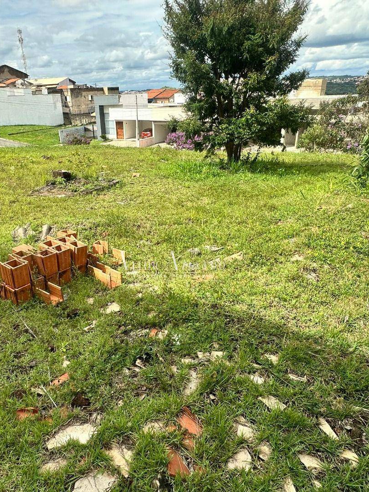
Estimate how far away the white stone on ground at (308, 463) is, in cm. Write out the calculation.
Edges: (298, 456), (321, 467)
Actual size ≈ 13.6 cm
Size in pixels = √((321 - 298)² + (467 - 456)²) = 25 px
Focal length ≈ 320 px
Distance = focal length · actual size / size in pixels = 320 · 13.6 / 25 = 174.1 cm
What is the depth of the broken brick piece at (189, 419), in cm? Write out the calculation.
Edges: (179, 412), (200, 434)
Actual size ≈ 18.5 cm
Size in pixels = √((200 - 179)² + (434 - 412)²) = 30 px
Distance = focal length · actual size / size in pixels = 320 · 18.5 / 30 = 197.3 cm
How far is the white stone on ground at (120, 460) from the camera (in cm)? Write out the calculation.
Edges: (106, 450), (127, 477)
Actual size ≈ 19.3 cm
Size in pixels = √((127 - 106)² + (477 - 450)²) = 34 px
Distance = focal length · actual size / size in pixels = 320 · 19.3 / 34 = 181.6 cm
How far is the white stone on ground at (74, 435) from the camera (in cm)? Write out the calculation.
Edges: (49, 439), (96, 431)
Actual size ≈ 28.4 cm
Size in pixels = √((96 - 49)² + (439 - 431)²) = 48 px
Distance = focal length · actual size / size in pixels = 320 · 28.4 / 48 = 189.3 cm
